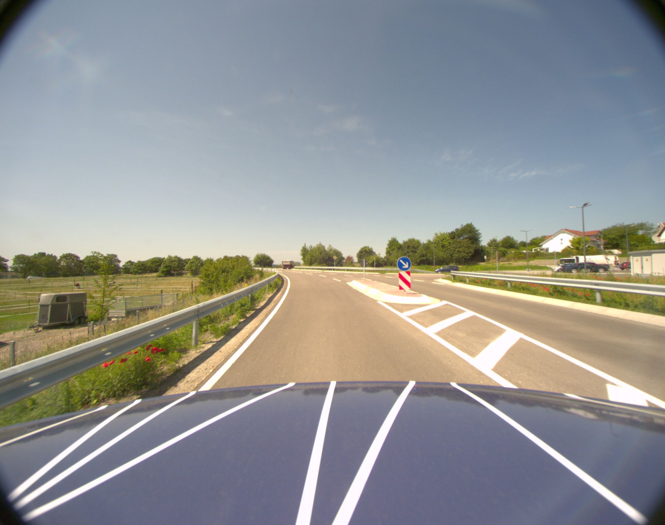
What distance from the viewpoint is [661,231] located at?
2856 inches

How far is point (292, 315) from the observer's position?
24.5ft

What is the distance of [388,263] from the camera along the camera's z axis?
7549cm

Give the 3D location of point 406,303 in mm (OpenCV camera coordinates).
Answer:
(2760, 1446, 8846)

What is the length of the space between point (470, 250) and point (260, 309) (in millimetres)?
73334

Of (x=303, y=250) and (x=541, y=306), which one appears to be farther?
(x=303, y=250)

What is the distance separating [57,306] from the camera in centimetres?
1806

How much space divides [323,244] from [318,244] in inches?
424

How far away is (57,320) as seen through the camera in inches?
712

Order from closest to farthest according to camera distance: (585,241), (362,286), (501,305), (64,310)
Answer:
(501,305) → (362,286) → (64,310) → (585,241)

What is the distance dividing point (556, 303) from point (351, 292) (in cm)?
803

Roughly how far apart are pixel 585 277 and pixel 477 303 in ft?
52.7

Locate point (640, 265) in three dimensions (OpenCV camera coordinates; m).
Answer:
(23.55, 0.01, 17.95)

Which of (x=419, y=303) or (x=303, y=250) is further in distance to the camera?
(x=303, y=250)

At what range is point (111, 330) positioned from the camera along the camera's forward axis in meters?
11.2

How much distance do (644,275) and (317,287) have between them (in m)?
24.8

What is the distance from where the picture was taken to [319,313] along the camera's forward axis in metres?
7.53

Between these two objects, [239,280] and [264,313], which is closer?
[264,313]

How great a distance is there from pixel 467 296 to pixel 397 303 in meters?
4.59

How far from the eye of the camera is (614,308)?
7.42 metres

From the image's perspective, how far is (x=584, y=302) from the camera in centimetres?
801

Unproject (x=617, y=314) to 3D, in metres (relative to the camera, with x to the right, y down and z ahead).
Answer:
(8.27, 1.44, 6.81)

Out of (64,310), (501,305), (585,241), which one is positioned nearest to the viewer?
(501,305)
